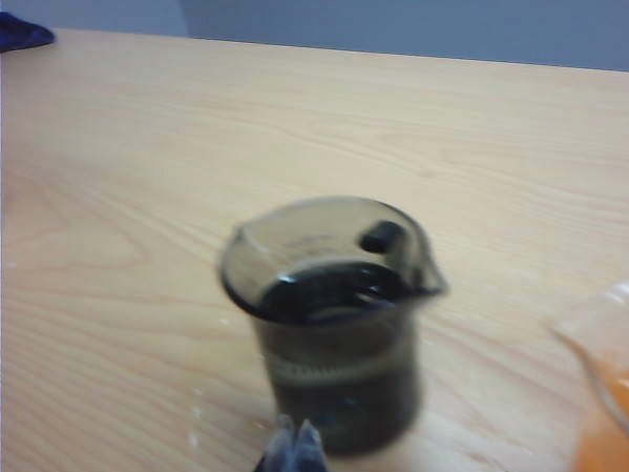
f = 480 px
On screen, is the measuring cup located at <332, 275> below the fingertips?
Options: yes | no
no
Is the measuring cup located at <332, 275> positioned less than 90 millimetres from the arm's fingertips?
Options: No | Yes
Yes
